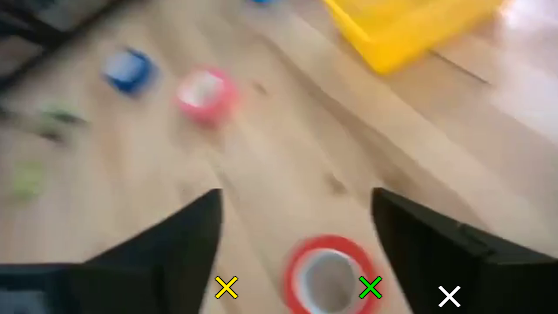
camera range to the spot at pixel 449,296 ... 6.7 cm
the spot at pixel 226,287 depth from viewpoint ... 22.4 cm
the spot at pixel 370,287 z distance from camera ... 19.1 cm
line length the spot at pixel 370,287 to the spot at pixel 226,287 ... 10.9 cm
